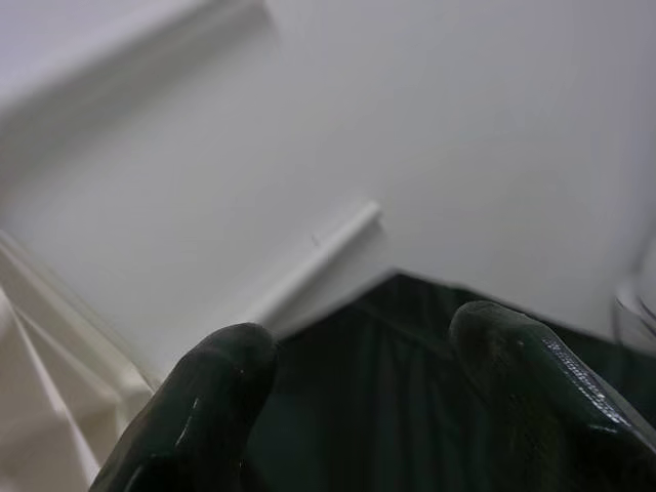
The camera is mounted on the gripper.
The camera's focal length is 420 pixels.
Depth estimate for the spot at (149, 199), please. Measure in centimeters.
Answer:
42
i need the depth for the spot at (69, 263)
Measure in centimeters.
Answer:
40
If you stretched a string from the spot at (178, 92) straight to the spot at (583, 246), how long would it be (centimeters)?
Answer:
85
